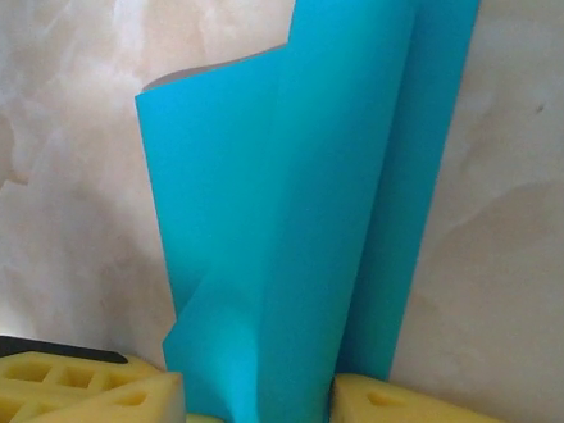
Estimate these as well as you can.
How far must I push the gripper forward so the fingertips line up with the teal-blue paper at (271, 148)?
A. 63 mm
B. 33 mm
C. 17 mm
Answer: C. 17 mm
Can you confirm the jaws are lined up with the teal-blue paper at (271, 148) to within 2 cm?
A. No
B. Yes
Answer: A. No
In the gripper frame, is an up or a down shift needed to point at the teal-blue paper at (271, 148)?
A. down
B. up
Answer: B. up
